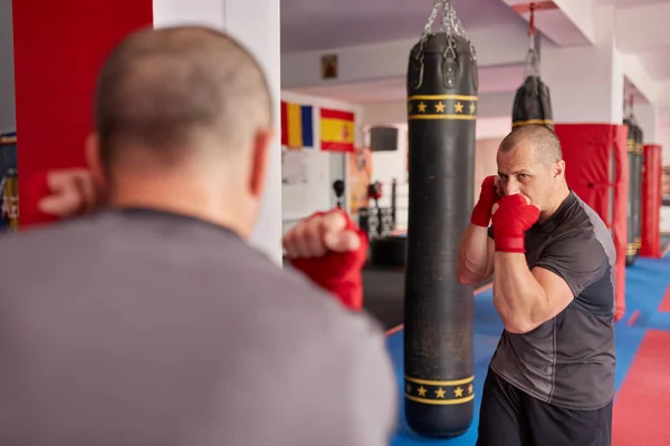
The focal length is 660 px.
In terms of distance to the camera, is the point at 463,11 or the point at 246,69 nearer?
the point at 246,69

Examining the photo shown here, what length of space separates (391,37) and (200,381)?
727 cm

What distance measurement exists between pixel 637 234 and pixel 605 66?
4.24 m

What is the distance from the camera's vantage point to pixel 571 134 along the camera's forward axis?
5723 millimetres

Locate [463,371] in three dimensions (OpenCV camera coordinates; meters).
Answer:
(0.68, 0.79, 3.51)

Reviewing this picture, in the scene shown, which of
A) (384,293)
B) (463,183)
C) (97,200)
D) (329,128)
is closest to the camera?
(97,200)

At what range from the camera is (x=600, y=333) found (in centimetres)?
216

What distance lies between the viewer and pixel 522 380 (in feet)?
7.18

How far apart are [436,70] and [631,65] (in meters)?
6.68

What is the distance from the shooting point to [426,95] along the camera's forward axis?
10.9ft

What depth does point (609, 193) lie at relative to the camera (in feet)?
18.9

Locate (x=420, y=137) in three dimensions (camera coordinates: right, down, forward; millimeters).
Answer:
(430, -430, 3348)

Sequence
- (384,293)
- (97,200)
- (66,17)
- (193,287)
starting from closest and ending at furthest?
(193,287) < (97,200) < (66,17) < (384,293)

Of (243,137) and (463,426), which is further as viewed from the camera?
(463,426)

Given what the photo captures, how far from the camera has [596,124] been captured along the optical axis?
564cm

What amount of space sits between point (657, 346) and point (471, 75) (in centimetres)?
342

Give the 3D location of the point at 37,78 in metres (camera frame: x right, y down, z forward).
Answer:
(-0.92, -0.45, 2.04)

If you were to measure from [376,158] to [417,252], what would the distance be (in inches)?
505

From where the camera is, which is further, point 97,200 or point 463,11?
point 463,11

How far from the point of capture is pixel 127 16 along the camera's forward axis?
186cm

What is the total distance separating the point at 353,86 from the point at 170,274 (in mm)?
11211

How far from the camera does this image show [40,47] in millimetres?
2031

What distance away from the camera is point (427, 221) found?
3383 mm
